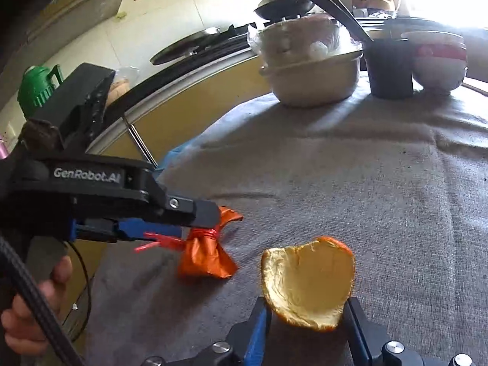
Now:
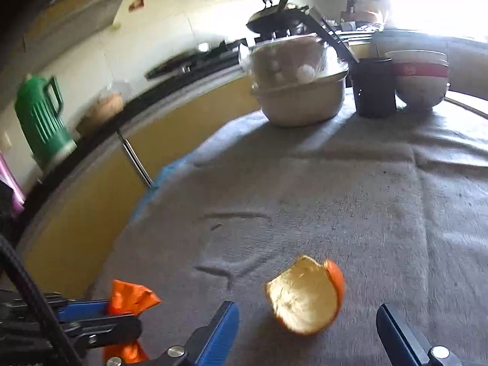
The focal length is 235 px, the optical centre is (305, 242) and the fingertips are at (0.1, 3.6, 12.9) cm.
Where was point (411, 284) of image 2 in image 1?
[436, 275]
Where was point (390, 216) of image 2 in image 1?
[412, 198]
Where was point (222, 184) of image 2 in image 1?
[229, 164]
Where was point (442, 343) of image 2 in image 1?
[470, 344]
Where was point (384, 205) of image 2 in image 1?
[405, 187]
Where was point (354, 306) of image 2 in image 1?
[372, 298]
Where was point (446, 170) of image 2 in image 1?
[469, 153]
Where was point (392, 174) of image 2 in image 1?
[412, 155]
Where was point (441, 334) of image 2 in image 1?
[468, 334]
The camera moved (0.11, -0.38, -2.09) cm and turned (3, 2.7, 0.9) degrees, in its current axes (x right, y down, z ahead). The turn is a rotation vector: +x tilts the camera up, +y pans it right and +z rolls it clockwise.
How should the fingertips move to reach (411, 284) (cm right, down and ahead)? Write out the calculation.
Same point in image 1: (436, 275)
Lens distortion: too large to triangulate
Depth ≈ 15.0 cm
Right of the camera ≈ 7.4 cm
Down from the camera ≈ 3.0 cm
Offset = (right, down, depth) − fingertips = (7.4, 3.0, 15.0) − (0.1, 3.6, 12.9) = (7.3, -0.6, 2.1) cm
Between the fingers? no
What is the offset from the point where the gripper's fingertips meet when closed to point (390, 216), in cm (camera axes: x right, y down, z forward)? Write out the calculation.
Same point in image 1: (412, 198)
Lens distortion: too large to triangulate
Depth ≈ 19.5 cm
Right of the camera ≈ 7.4 cm
Down from the camera ≈ -2.2 cm
Offset = (right, down, depth) − fingertips = (7.4, -2.2, 19.5) − (0.1, 3.6, 12.9) = (7.3, -5.8, 6.6) cm
Between the fingers? no
